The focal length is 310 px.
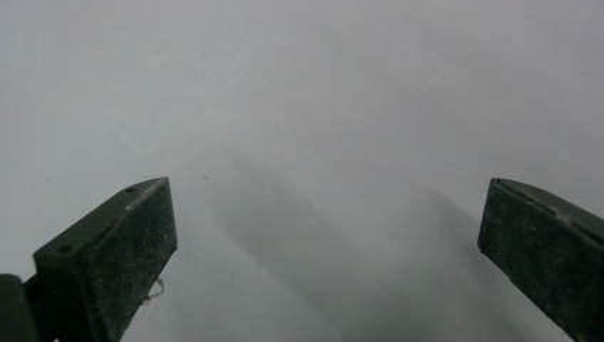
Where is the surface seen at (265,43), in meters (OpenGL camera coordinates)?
(-0.015, 0.056, -0.134)

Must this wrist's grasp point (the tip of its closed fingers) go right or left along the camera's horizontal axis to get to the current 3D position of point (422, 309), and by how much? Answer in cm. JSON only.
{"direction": "right", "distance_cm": 3.1}

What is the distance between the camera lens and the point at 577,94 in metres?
0.112

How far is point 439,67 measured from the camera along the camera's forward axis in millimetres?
122

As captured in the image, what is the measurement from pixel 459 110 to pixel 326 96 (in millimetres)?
51

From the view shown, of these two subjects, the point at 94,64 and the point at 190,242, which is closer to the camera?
the point at 190,242

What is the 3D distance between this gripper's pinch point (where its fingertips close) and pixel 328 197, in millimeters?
2

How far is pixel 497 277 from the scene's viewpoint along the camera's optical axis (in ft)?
0.330

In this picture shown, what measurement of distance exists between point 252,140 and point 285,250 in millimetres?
44

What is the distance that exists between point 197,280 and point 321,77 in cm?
9.2

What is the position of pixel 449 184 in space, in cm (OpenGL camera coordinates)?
(5.3, -0.5, -11.0)

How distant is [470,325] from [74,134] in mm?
170

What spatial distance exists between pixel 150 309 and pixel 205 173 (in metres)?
0.053

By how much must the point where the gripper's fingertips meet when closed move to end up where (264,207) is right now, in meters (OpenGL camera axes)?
(-0.023, -0.005, -0.003)

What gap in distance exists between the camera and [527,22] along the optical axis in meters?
0.122

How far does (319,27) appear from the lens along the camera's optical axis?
5.24 inches

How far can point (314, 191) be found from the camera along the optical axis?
11.5 cm

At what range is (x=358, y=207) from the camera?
0.366ft

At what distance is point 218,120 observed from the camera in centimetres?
12.7

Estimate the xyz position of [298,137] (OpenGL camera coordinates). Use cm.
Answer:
(-0.1, 1.3, -12.1)

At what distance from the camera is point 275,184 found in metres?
0.117

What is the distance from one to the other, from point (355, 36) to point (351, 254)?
8.9cm

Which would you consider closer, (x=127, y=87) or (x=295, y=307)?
(x=295, y=307)

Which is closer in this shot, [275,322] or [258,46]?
[275,322]

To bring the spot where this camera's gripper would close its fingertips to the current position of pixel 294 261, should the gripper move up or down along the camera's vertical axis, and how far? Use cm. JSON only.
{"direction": "down", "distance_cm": 2.4}
